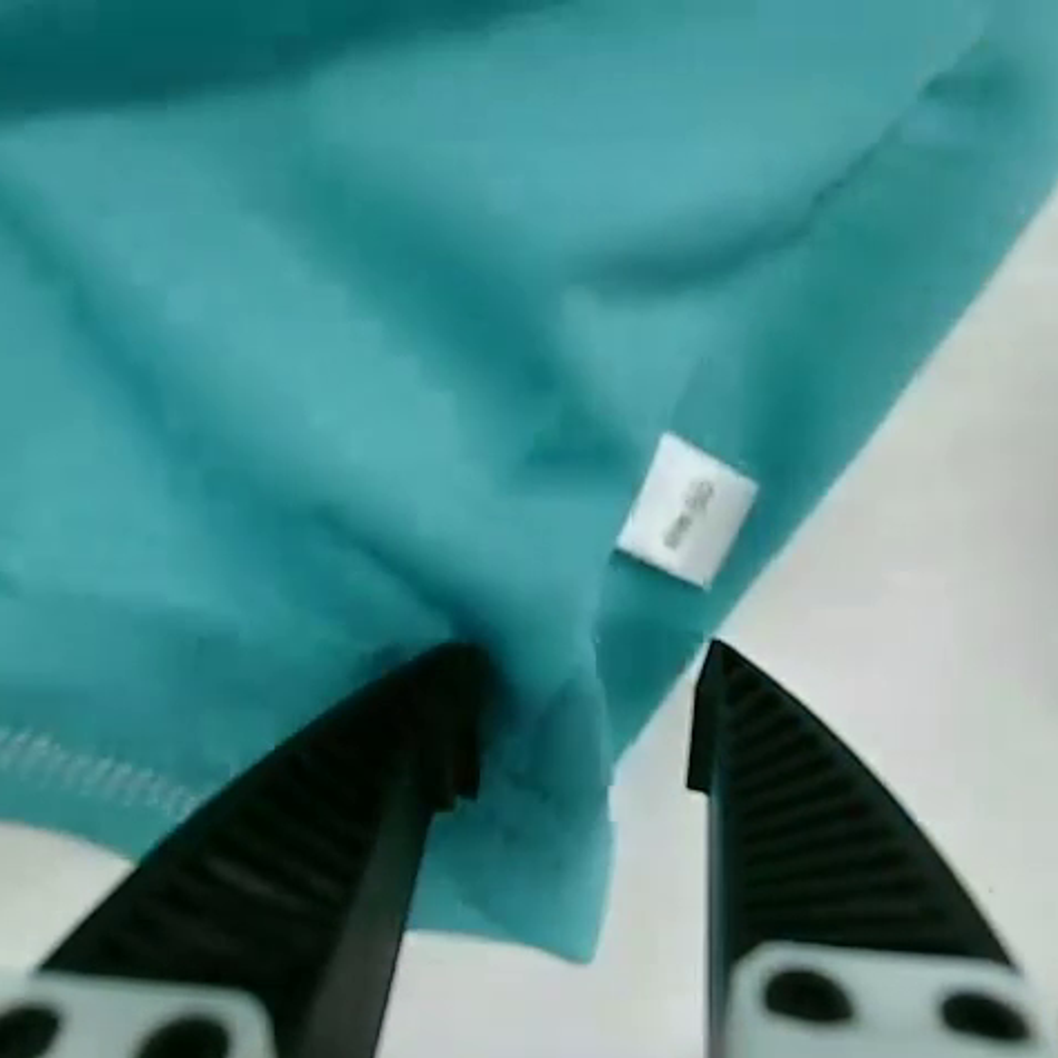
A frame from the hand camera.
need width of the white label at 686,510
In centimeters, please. 1.4 cm
